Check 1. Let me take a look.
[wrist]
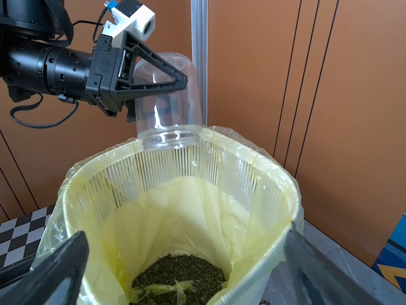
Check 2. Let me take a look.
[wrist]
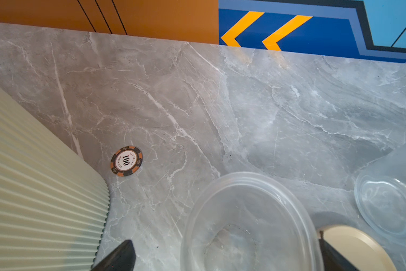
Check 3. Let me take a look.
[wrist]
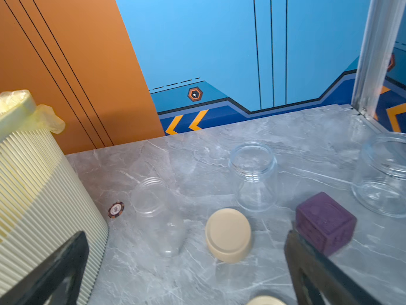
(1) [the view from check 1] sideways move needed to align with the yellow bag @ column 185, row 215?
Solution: left by 0.5 centimetres
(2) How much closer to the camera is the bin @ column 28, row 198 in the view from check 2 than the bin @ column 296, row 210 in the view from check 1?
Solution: 10.2 centimetres
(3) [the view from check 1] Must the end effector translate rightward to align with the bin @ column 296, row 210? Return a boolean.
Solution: true
